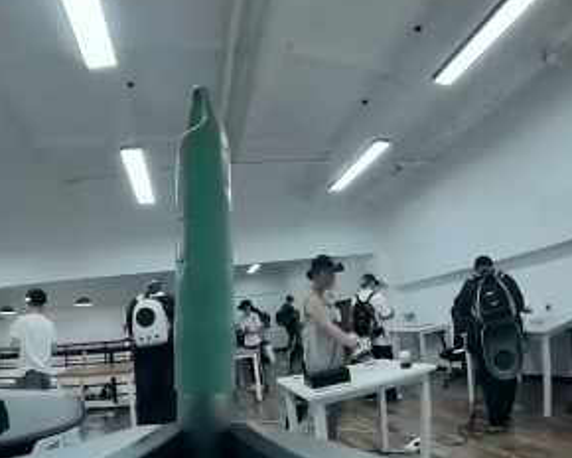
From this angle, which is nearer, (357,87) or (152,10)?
(152,10)

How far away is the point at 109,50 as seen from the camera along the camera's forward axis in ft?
4.92

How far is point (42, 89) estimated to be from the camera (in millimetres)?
2271

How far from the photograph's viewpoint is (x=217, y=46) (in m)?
2.53

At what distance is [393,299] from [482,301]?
3.00 m

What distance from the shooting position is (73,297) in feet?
13.58

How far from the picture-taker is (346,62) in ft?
9.59

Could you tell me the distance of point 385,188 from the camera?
17.240 ft

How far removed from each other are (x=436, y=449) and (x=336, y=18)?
139.45 inches

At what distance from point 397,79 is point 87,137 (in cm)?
355.9

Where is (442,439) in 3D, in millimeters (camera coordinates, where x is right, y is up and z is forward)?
(1413, -1658, 2109)

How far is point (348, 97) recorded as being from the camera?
3.44 m

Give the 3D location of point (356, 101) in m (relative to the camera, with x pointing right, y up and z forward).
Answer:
(0.837, 1.468, 3.512)

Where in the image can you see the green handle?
[204,279]

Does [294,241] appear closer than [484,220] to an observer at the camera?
No

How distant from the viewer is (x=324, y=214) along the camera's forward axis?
215.68 inches

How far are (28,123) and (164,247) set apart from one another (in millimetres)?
2601

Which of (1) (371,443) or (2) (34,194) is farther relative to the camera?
(2) (34,194)
